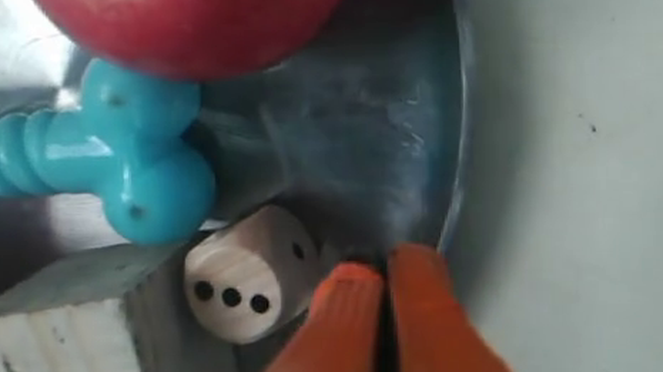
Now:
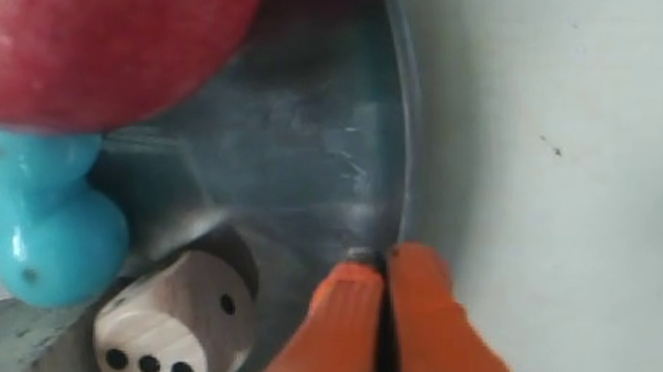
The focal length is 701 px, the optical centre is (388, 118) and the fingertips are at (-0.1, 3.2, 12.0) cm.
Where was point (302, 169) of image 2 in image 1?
[368, 137]
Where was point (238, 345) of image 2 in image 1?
[306, 287]
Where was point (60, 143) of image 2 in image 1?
[169, 97]
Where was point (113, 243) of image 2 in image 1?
[204, 194]
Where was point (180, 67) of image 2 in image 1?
[291, 24]
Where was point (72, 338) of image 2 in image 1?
[165, 271]
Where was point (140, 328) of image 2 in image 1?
[226, 262]
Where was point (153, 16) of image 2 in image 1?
out of view
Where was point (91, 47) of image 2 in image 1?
out of view
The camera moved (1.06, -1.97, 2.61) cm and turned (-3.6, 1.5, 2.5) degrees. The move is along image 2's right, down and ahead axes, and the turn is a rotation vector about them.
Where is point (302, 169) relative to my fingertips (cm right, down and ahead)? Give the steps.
Match in image 1: (368, 137)
Lens distortion: small
Without the rotation = (368, 137) rotated by (3.6, -1.5, -2.5) degrees = (349, 94)
Shift in y = 94 - 169 = -75 px
Pixels from centre = 94 - 118 = -24 px
Depth = (focal length * move down - pixels from centre * move ahead) / shift = (701 * (-1.97) - (-24) * 2.61) / (-75) = (-1380.97 - (-62.64)) / (-75) = -1318.33 / (-75) = 17.6 cm
Right of the camera = (x - centre x) * depth / focal length = (302 - 388) * 17.6 / 701 = -2.2 cm
Down from the camera = (y - centre y) * depth / focal length = (169 - 118) * 17.6 / 701 = 1.3 cm
From the fingertips = (right, down, depth) - fingertips = (-2.2, 1.3, 17.6) - (-0.1, 3.2, 12.0) = (-2.1, -1.9, 5.6) cm
Between the fingers? no
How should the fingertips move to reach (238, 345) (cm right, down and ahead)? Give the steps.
Match in image 1: (306, 287)
Lens distortion: small
Without the rotation = (306, 287) rotated by (3.6, -1.5, -2.5) degrees = (295, 245)
Shift in y = 245 - 345 = -100 px
Pixels from centre = 245 - 118 = 127 px
Depth = (focal length * move down - pixels from centre * move ahead) / shift = (701 * (-1.97) - 127 * 2.61) / (-100) = (-1380.97 - 331.47) / (-100) = -1712.44 / (-100) = 17.1 cm
Right of the camera = (x - centre x) * depth / focal length = (238 - 388) * 17.1 / 701 = -3.7 cm
Down from the camera = (y - centre y) * depth / focal length = (345 - 118) * 17.1 / 701 = 5.5 cm
From the fingertips = (right, down, depth) - fingertips = (-3.7, 5.5, 17.1) - (-0.1, 3.2, 12.0) = (-3.6, 2.3, 5.1) cm
Between the fingers? no
